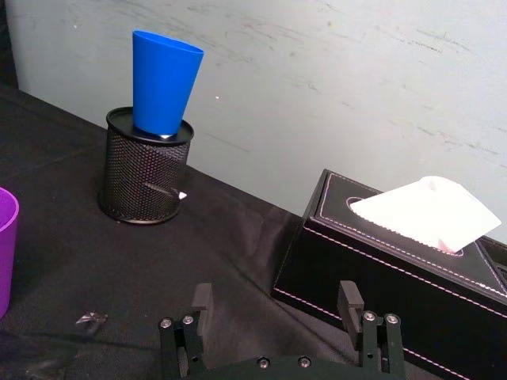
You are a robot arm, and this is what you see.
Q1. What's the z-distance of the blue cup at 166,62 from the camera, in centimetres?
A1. 25.8 centimetres.

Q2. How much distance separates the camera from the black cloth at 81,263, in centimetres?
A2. That's 26.0 centimetres.

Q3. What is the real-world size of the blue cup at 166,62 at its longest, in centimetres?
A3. It measures roughly 9.3 centimetres.

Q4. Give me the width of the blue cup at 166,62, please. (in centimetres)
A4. That'd be about 5.0 centimetres.

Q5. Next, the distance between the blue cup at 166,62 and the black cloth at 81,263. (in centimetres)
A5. They're about 18.2 centimetres apart.

